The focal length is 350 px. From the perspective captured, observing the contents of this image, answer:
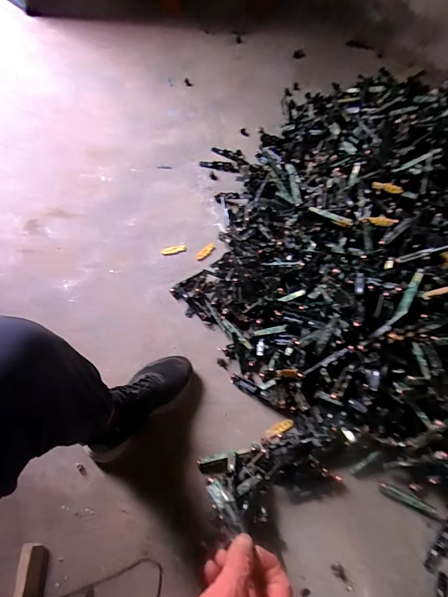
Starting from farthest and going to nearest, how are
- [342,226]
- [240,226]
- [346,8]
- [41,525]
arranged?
[346,8] → [240,226] → [342,226] → [41,525]

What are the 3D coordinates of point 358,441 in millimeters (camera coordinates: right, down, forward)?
(256, 276, 664)

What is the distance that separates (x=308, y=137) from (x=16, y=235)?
0.772m

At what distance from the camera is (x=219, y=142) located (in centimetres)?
103.0

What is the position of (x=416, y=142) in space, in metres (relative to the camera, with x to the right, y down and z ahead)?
(0.386, -0.310, 0.766)

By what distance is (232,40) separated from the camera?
1.116 metres

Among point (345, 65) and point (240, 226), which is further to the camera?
point (345, 65)

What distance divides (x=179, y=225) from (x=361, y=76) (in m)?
0.677

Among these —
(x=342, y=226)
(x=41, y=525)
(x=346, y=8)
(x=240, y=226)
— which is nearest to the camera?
(x=41, y=525)

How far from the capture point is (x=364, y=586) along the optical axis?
0.569 metres

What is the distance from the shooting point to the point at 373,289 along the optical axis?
0.673 m

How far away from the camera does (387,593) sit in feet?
1.861

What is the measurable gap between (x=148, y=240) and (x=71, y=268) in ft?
0.645

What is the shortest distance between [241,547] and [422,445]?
494mm

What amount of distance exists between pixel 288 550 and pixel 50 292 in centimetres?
72.8

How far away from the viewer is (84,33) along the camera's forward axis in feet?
3.521

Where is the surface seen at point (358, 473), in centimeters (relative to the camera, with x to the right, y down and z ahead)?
(25.5, 33.3, 65.2)

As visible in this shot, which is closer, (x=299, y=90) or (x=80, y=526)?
(x=80, y=526)

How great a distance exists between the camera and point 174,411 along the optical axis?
650 mm

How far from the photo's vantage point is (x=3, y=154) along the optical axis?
1.019 meters

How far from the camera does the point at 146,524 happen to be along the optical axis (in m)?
0.587

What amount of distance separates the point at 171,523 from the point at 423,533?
45.3 centimetres

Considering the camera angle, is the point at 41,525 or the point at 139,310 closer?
the point at 41,525
